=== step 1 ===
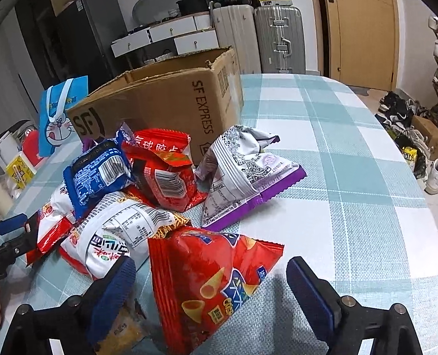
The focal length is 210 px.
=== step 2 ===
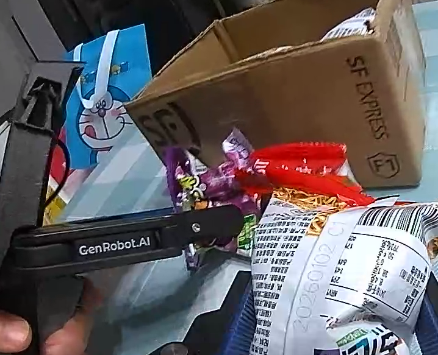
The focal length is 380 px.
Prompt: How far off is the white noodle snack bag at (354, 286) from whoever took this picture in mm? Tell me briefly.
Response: I'd say 93 mm.

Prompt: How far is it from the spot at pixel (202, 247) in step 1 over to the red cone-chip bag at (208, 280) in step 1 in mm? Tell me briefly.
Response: Approximately 19 mm.

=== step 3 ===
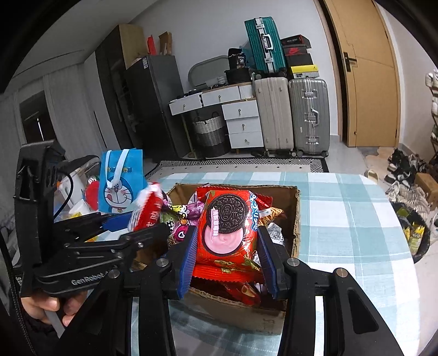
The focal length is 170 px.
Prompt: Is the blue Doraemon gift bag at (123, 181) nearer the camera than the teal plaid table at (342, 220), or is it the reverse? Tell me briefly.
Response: The teal plaid table.

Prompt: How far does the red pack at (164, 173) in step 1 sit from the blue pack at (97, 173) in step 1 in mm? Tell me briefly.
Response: Roughly 74 mm.

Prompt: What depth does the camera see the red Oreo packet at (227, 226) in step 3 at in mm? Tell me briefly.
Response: It's about 116 mm away.

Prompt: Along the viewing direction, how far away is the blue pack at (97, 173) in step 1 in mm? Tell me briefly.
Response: Somewhere near 172 mm.

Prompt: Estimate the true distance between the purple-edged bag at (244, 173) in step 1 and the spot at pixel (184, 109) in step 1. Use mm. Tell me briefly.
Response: Around 91 mm, point to point.

